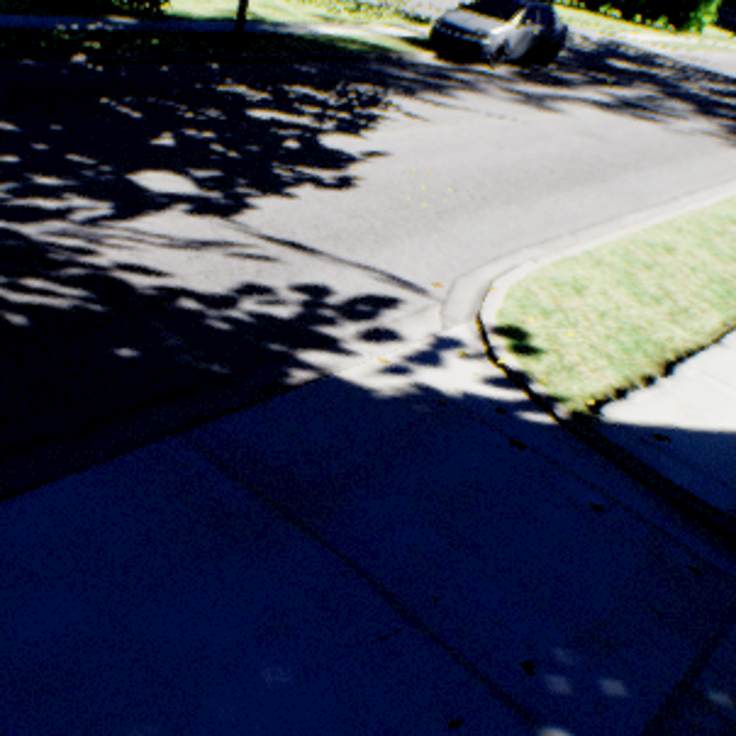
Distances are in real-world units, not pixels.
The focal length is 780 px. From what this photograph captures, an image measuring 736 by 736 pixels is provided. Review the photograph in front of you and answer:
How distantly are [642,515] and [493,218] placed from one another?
6062 millimetres

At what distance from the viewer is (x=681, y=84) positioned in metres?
27.2

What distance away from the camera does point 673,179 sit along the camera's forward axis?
50.4 feet

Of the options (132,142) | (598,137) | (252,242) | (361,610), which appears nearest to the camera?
(361,610)

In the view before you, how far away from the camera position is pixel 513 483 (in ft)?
18.5

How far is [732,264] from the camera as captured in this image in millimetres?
11205

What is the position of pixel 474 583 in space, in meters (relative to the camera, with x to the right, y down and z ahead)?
(0.59, 1.28, 4.68)

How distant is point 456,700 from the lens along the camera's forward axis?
395 centimetres

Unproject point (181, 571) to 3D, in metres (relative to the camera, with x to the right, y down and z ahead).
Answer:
(-1.03, 1.12, 4.09)

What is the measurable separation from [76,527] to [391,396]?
2870 millimetres

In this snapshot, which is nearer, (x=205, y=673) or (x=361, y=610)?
(x=205, y=673)

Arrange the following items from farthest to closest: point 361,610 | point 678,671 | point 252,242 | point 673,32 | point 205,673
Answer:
point 673,32
point 252,242
point 678,671
point 361,610
point 205,673

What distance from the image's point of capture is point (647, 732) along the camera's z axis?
164 inches

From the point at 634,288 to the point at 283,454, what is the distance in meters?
5.74

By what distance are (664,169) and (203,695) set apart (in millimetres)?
14763

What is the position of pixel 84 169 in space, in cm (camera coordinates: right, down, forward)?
(-342, -235, 900)

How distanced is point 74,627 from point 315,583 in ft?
4.39

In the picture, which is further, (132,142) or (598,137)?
(598,137)

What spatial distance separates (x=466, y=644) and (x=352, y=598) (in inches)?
25.7

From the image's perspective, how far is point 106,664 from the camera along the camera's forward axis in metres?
3.46

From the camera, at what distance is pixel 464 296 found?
27.6 ft

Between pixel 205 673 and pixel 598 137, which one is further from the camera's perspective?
pixel 598 137

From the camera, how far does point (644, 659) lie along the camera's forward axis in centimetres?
461
